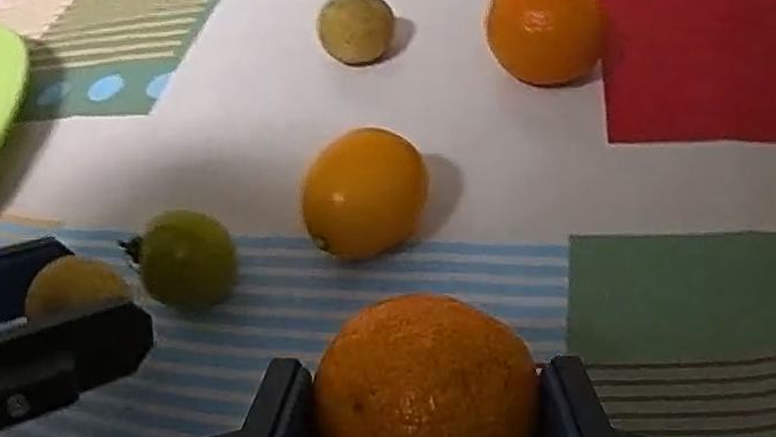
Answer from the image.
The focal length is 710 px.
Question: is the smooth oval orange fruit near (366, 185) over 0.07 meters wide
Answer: Nope.

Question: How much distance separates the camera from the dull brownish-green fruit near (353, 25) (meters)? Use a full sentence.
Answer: Along the camera's viewing axis, the dull brownish-green fruit near (353, 25) is 0.252 meters out.

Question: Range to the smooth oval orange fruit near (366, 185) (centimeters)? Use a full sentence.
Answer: Seen from the camera, the smooth oval orange fruit near (366, 185) lies at a depth of 18.2 centimeters.

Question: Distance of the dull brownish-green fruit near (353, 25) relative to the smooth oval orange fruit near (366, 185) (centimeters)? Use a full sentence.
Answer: In the real scene, the smooth oval orange fruit near (366, 185) and the dull brownish-green fruit near (353, 25) are separated by 9.1 centimeters, point to point.

